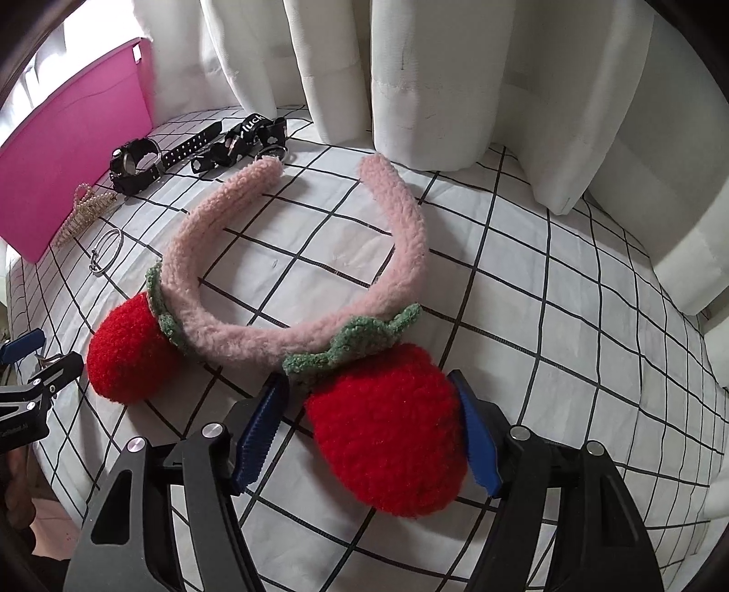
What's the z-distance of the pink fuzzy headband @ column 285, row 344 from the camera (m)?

Roughly 0.098 m from the viewpoint.

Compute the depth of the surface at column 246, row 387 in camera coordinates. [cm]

About 12.0 cm from the camera.

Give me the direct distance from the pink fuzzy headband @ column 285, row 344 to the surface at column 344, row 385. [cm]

Around 2.5 cm.

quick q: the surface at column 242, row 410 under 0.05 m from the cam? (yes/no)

No.

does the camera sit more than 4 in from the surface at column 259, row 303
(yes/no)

Yes.

